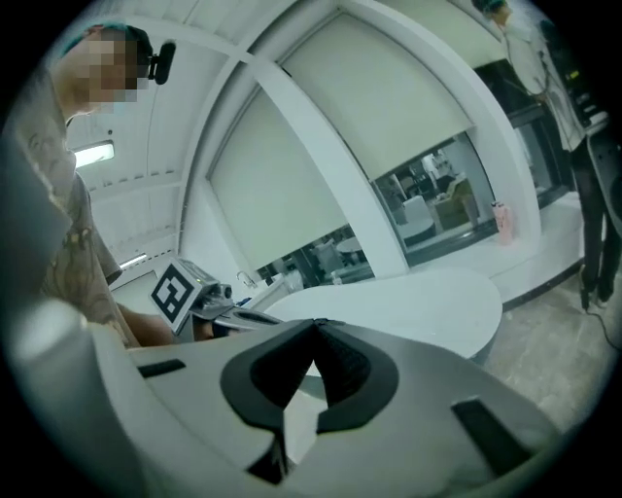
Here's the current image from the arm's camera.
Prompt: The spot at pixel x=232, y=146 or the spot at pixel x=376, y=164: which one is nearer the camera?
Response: the spot at pixel x=376, y=164

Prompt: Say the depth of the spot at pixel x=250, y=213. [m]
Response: approximately 1.571 metres

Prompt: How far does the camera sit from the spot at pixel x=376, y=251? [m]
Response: approximately 0.872 metres

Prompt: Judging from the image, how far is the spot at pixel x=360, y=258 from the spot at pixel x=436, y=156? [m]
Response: approximately 1.069 metres

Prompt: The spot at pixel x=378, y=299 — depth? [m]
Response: approximately 0.877 metres

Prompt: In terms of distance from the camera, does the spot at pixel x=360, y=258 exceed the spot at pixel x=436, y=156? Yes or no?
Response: yes

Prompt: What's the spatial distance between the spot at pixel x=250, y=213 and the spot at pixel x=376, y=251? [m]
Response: approximately 1.370 metres

